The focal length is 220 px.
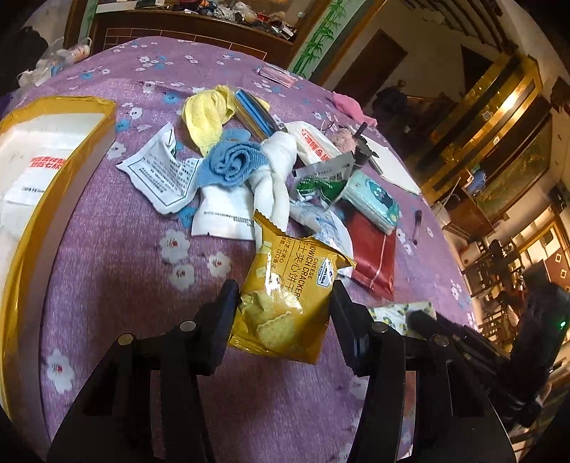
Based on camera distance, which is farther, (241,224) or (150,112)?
(150,112)

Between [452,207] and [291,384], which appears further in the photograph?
[452,207]

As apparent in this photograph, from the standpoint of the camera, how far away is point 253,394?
0.107 m

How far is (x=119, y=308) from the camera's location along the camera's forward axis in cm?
9.9

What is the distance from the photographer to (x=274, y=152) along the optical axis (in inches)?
7.55

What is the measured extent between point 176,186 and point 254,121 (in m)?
0.134

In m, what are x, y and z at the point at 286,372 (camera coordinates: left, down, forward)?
(-0.003, 0.092, 0.125)

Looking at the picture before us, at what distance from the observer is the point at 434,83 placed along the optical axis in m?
2.631

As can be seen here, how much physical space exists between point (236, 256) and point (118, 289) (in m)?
0.088

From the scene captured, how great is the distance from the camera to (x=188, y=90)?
229 millimetres

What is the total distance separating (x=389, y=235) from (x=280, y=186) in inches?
5.69

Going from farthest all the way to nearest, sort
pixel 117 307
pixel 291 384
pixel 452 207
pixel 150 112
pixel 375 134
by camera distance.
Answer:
pixel 452 207
pixel 375 134
pixel 150 112
pixel 291 384
pixel 117 307

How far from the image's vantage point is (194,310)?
12.4cm

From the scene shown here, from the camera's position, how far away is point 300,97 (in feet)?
1.526

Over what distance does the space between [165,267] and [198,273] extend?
2.3 cm

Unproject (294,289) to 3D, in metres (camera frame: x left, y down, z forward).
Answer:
(-0.006, 0.028, 0.110)

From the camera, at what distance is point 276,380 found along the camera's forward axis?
0.387 ft

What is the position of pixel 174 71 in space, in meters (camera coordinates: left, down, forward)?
(0.200, -0.301, 0.288)

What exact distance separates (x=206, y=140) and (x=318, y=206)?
0.407ft

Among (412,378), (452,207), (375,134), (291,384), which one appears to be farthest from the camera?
(452,207)

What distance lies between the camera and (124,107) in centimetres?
18.2

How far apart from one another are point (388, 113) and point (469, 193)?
1.607m

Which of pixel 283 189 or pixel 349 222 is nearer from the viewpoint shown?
pixel 283 189
